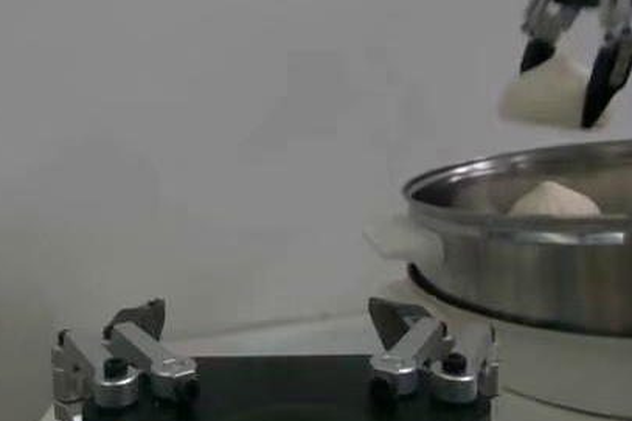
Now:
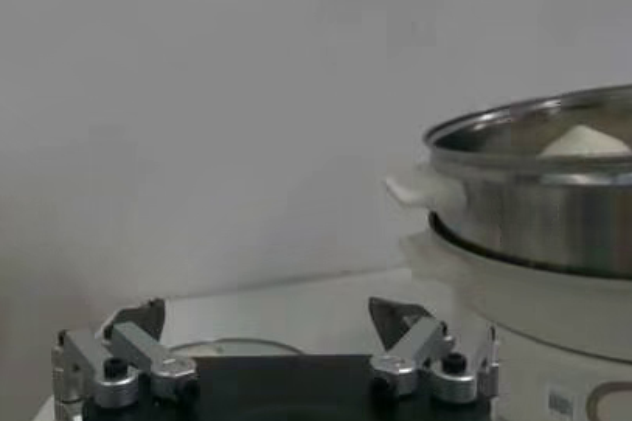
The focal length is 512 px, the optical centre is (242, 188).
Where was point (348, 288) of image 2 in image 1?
[326, 331]
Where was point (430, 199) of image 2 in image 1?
[409, 250]
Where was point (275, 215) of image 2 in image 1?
[256, 260]
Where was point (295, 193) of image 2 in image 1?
[276, 238]
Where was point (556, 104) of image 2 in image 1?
[527, 159]
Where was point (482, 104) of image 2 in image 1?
[458, 158]
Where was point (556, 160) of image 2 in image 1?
[527, 219]
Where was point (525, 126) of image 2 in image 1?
[497, 180]
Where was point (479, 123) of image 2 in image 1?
[454, 175]
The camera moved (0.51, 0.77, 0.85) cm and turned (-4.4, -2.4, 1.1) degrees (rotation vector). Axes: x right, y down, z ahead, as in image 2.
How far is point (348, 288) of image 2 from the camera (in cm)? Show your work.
In image 1: (326, 331)
Lens distortion: small
Corrected for the turn = (326, 331) rotated by (4.4, 2.4, -1.1) degrees = (349, 289)
Shift in x = 349 - 348 = 1 px, too small to triangulate
Depth by eye ~ 68.4 cm
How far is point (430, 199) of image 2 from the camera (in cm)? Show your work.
In image 1: (409, 250)
Lens distortion: small
Corrected for the turn = (409, 250) rotated by (4.4, 2.4, -1.1) degrees = (433, 208)
Shift in y = 208 - 199 = 9 px, too small to triangulate
Depth by eye ~ 36.2 cm
